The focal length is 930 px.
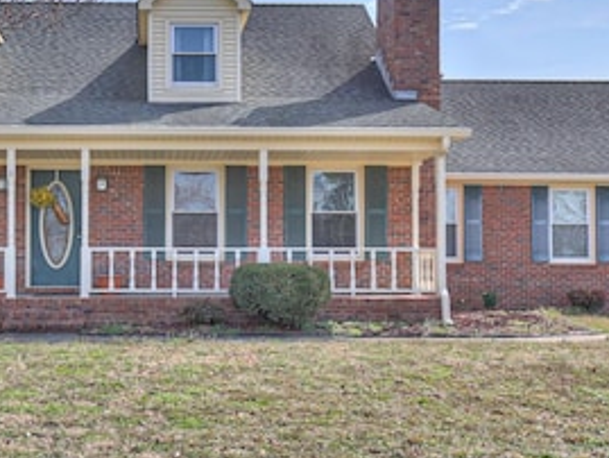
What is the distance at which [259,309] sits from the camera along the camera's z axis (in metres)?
12.6

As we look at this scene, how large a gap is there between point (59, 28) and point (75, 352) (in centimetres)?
897

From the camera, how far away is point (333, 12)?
58.4 feet

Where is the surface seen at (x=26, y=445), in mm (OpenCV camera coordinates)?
(-1826, 1416, 6023)

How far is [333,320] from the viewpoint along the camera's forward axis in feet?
44.1

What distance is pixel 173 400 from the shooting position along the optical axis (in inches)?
290

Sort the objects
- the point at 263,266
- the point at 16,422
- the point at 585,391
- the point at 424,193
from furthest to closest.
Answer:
the point at 424,193, the point at 263,266, the point at 585,391, the point at 16,422

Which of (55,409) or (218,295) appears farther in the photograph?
(218,295)

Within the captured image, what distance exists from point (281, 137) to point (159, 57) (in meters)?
2.66

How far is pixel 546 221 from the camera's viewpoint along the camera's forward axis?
58.7 feet

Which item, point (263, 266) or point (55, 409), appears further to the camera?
point (263, 266)

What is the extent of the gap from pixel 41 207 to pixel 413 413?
937 centimetres

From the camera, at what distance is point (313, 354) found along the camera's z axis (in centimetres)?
997

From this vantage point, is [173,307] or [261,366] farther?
[173,307]

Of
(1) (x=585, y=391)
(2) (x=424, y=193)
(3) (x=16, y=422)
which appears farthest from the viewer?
(2) (x=424, y=193)

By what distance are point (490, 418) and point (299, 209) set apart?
836 centimetres

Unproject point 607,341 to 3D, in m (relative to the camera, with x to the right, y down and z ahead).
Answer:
(3.65, 1.35, 11.83)

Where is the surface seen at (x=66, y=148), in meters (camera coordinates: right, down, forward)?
(-3.60, -1.21, 13.82)

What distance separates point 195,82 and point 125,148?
1.89 metres

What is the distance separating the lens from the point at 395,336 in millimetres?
12221

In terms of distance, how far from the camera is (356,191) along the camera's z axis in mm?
15527

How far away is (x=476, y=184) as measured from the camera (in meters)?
17.7

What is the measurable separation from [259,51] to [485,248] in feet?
18.2
